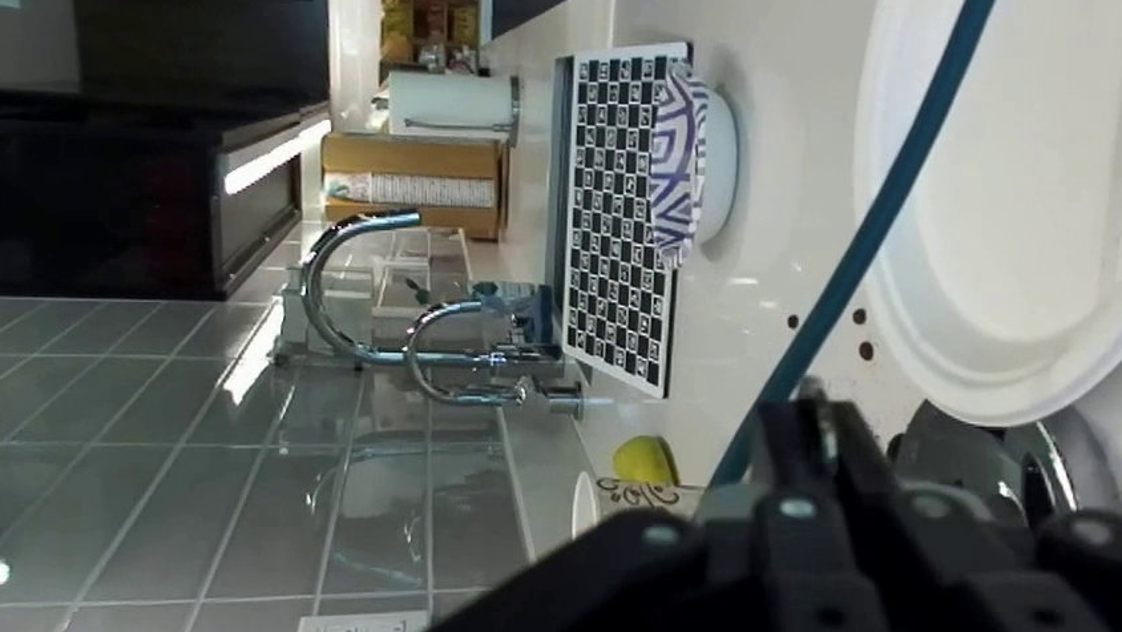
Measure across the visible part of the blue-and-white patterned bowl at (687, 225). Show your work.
Real size: about 12.0 cm
Edges: (690, 250), (695, 75)
Size in pixels = sqrt((695 - 690)^2 + (250 - 75)^2) = 175 px
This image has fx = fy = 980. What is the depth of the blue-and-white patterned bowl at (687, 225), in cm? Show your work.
Distance from the camera = focal length * real size / size in pixels = 980 * 12.0 / 175 = 67.2 cm
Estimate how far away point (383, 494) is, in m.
1.145
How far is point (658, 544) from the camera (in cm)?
11.7
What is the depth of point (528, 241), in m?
2.103
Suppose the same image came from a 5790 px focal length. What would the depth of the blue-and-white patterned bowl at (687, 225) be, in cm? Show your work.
Distance from the camera = focal length * real size / size in pixels = 5790 * 12.0 / 175 = 397.0 cm
